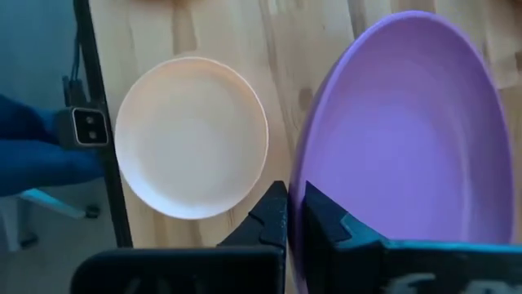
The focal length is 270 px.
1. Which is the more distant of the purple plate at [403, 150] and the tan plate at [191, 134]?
Probably the tan plate.
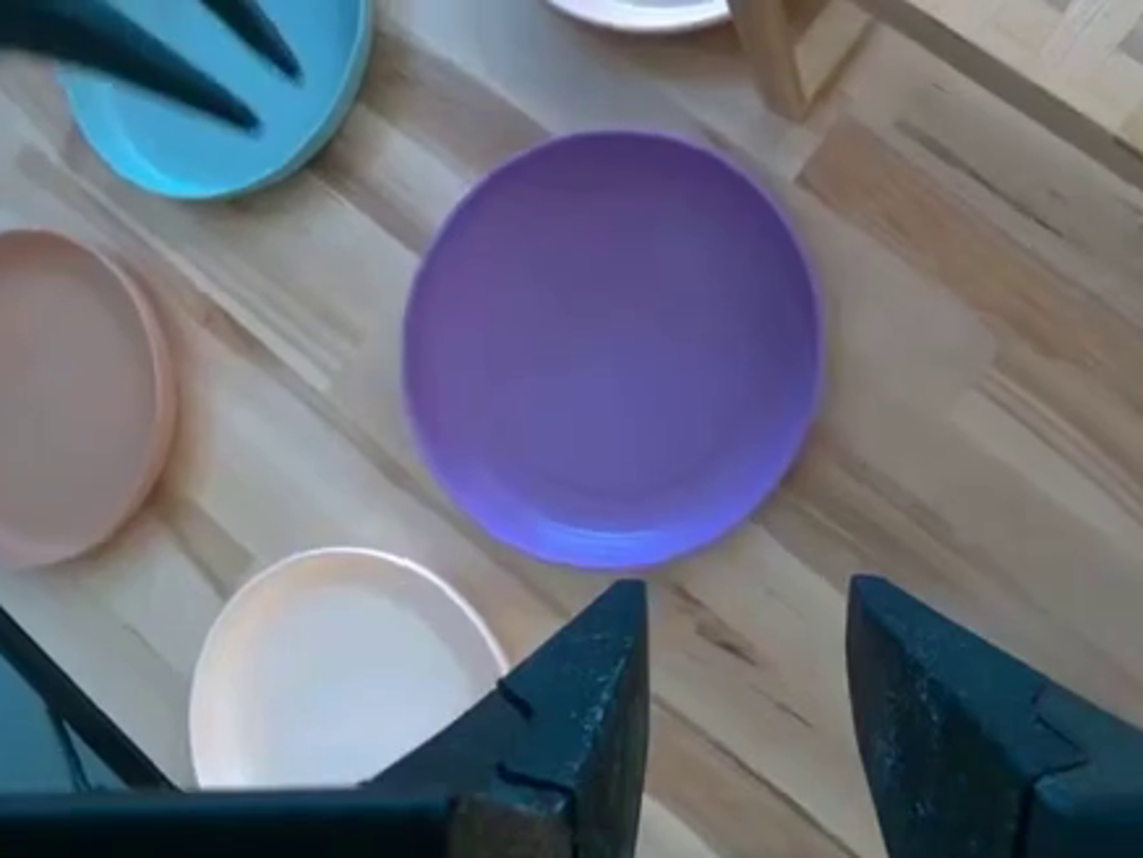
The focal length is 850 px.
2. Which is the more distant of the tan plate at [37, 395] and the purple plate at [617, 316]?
Probably the tan plate.
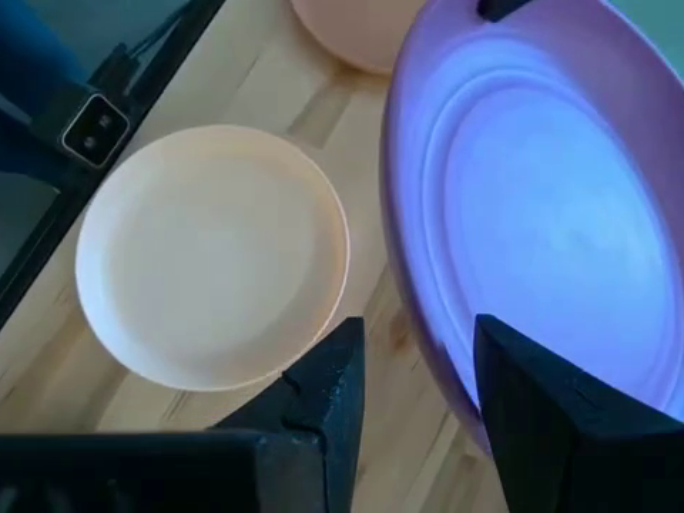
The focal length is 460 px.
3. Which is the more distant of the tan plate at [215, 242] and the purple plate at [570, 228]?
Probably the tan plate.
